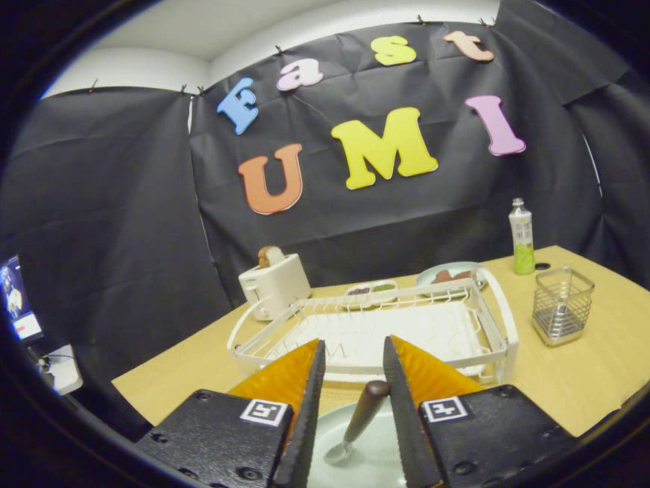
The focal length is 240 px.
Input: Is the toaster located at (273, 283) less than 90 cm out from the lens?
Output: Yep
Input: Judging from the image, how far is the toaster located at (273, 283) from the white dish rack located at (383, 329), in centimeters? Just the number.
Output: 31.9
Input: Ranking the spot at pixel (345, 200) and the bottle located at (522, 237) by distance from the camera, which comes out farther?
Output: spot at pixel (345, 200)
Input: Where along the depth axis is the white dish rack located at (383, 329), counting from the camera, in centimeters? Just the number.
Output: 43.5
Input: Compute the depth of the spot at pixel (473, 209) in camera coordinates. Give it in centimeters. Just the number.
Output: 74.3
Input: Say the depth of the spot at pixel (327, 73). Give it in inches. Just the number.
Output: 32.3
